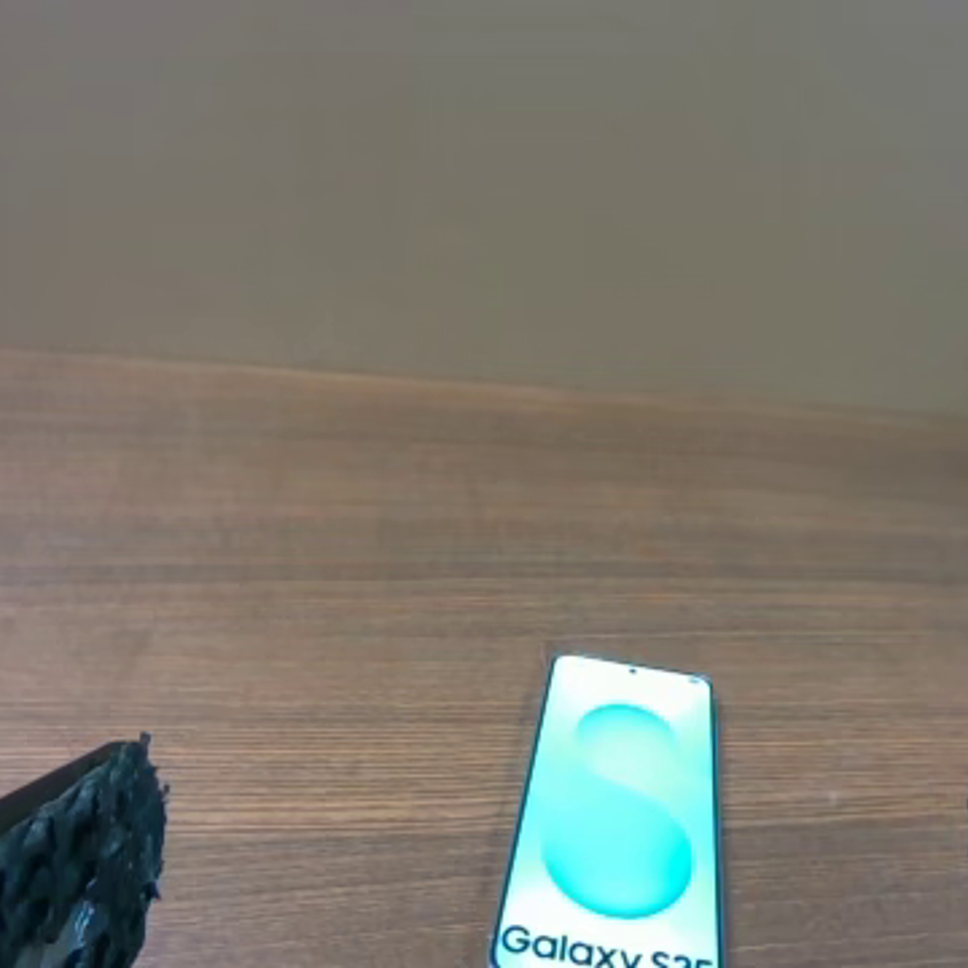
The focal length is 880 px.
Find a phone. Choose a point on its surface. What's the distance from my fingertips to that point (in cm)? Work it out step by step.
Where the fingertips would meet: at (576, 795), depth ~ 9.5 cm
Phone: at (611, 902), depth ~ 27.6 cm
Forward = object depth - fingertip depth = 27.6 - 9.5 = 18.1 cm
Right of the fingertips ~ 0.9 cm
Down from the fingertips ~ 9.8 cm
Straight-line distance = sqrt(forward**2 + right**2 + down**2) = sqrt(18.1**2 + 0.9**2 + 9.8**2) = 20.6 cm
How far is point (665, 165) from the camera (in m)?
0.557
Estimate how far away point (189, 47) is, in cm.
47.9
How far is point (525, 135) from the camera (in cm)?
53.4
